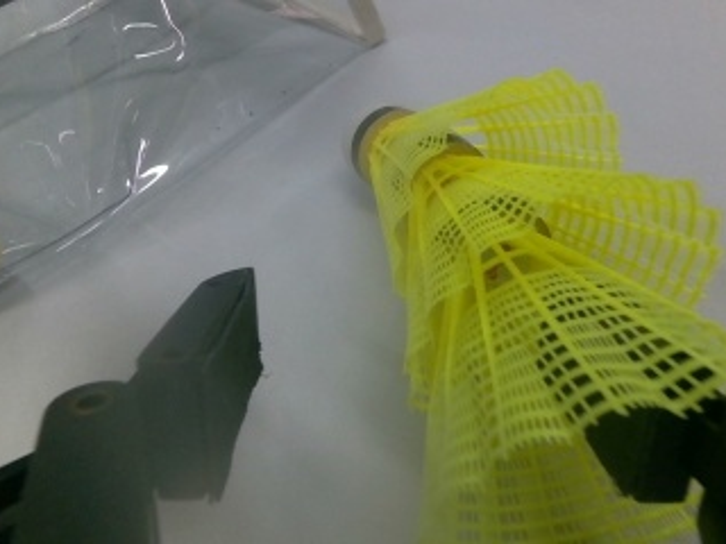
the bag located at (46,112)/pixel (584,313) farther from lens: The bag located at (46,112).
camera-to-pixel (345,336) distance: 137 millimetres.
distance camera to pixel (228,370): 79 millimetres.
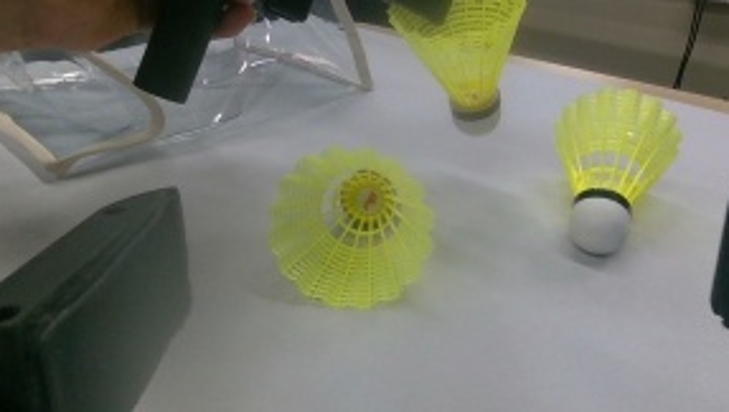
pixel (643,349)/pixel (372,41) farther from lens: Pixel (372,41).
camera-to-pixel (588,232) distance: 243 millimetres.
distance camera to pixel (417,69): 505 millimetres.
